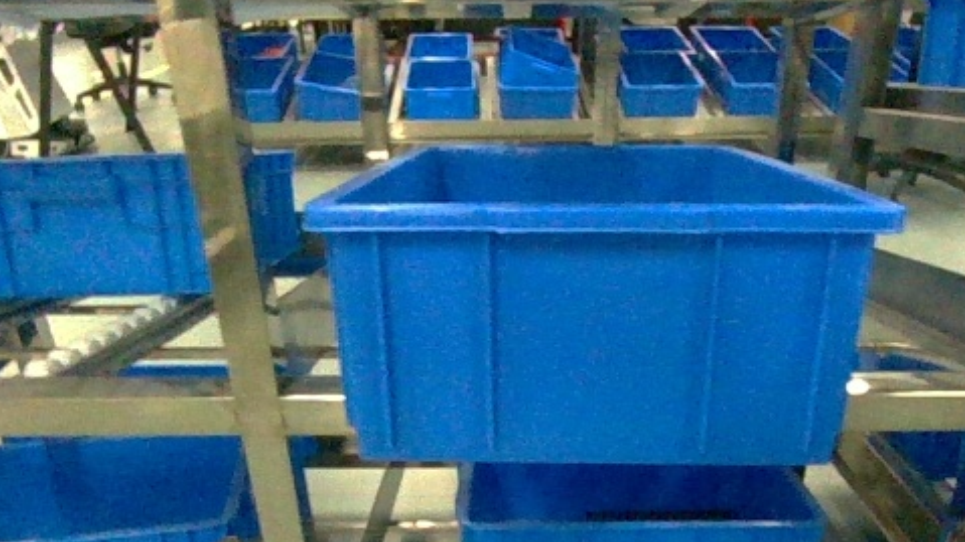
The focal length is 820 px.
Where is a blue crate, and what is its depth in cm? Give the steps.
Position in the image: (615, 268)
Opposite edges: (336, 300), (861, 308)
Span in pixels = sqrt((861 - 336)^2 + (308 - 300)^2) = 525 px
Physical span ≈ 32.3 cm
Distance = focal length * physical span / span in pixels = 820 * 32.3 / 525 = 50.4 cm
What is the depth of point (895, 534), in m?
1.192
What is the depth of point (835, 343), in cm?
50.6
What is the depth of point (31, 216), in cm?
94.5
